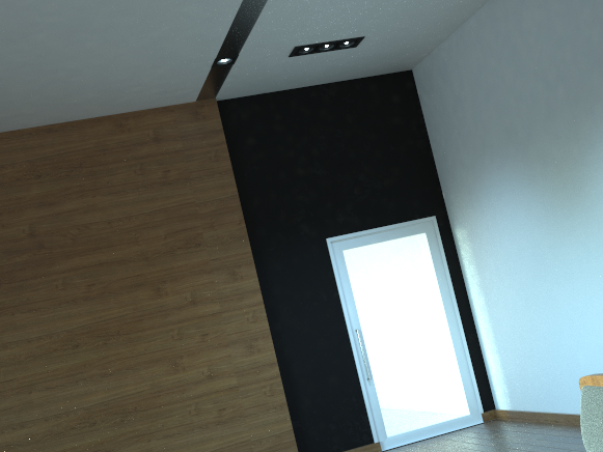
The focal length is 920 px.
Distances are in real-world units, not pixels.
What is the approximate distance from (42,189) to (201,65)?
1918mm

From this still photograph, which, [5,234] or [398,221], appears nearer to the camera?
[5,234]

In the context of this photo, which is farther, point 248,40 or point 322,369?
point 322,369

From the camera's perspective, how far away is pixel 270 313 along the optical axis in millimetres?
8860

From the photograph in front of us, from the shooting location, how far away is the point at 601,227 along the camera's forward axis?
22.9ft

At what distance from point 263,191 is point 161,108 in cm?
125

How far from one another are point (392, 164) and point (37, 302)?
3.75 m

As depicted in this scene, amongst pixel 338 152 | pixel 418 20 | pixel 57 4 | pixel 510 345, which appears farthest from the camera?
pixel 338 152

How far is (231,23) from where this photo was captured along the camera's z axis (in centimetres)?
701

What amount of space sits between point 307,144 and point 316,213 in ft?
2.29

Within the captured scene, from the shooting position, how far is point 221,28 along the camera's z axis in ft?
23.2

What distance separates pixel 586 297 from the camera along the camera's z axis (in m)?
7.34

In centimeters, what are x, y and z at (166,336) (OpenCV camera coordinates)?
(-125, 102, 848)

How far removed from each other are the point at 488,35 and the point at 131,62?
307 centimetres

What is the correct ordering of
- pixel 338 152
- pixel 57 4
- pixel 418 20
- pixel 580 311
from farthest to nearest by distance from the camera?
pixel 338 152 > pixel 418 20 > pixel 580 311 > pixel 57 4

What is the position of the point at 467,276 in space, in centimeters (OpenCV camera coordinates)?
(169, 51, 933)

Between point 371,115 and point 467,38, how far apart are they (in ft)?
4.69

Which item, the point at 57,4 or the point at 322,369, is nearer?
the point at 57,4

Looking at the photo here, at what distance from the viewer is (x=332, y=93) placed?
9400 millimetres

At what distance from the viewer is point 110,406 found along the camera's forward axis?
27.1ft

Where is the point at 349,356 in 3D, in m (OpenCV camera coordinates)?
(0.47, 1.28, 8.99)

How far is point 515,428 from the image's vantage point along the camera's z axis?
8.41 meters

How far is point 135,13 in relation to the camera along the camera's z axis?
251 inches
